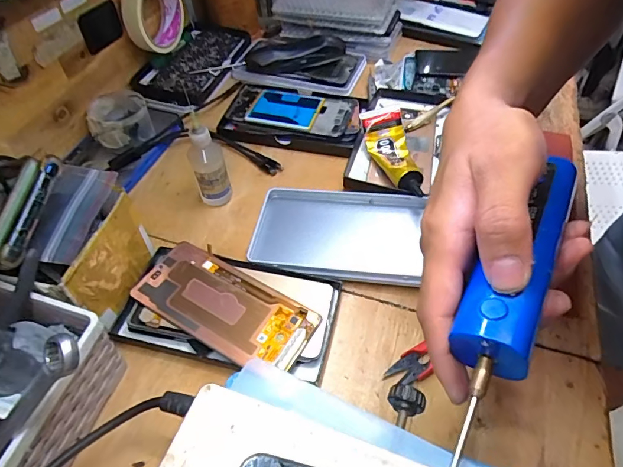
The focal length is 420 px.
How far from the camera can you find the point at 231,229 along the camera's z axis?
1.428 ft

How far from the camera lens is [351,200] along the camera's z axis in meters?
0.443

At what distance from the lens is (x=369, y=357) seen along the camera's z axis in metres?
0.347

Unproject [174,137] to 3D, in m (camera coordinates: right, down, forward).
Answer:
(-0.165, -0.116, 0.500)

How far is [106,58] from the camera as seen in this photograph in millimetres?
489

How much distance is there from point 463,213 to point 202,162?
10.86 inches

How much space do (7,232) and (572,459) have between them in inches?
15.98

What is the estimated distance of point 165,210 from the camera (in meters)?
0.446

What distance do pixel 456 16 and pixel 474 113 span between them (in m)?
0.513

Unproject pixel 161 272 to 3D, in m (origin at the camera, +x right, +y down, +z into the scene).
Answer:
(-0.135, 0.035, 0.375)

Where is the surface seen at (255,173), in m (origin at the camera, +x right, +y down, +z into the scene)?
(-0.066, -0.070, 0.484)

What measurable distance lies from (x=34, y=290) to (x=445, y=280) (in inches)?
10.68

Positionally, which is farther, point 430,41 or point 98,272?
point 430,41

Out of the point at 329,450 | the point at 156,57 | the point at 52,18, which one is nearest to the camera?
the point at 329,450

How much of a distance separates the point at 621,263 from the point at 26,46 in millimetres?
725

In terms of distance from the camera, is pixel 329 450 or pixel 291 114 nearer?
pixel 329 450

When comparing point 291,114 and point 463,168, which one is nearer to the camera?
point 463,168

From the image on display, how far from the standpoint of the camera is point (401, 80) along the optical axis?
573 millimetres

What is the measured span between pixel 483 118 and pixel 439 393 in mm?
213

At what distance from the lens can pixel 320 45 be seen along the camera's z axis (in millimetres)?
572

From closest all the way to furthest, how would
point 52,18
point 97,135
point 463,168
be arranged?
point 463,168
point 52,18
point 97,135

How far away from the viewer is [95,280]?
1.143 ft

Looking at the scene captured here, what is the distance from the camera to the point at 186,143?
508 mm
